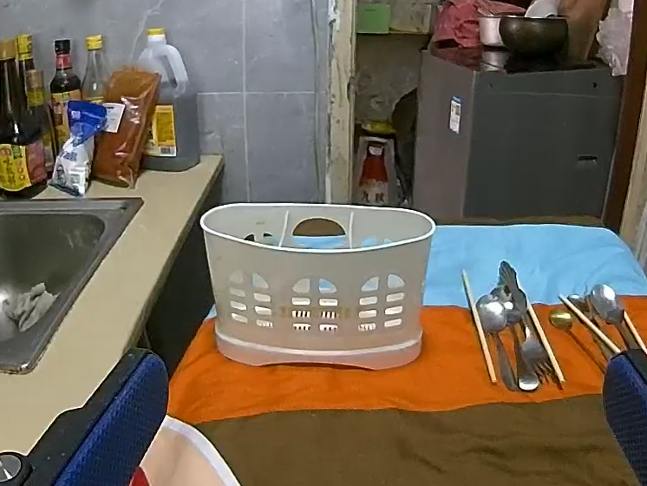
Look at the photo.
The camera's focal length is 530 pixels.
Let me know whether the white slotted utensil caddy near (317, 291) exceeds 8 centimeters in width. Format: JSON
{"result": true}

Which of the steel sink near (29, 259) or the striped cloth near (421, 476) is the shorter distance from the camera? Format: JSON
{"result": "striped cloth"}

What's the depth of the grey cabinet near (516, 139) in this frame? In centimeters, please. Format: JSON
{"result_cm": 145.1}

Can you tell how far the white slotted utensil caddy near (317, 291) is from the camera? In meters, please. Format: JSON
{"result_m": 0.415}

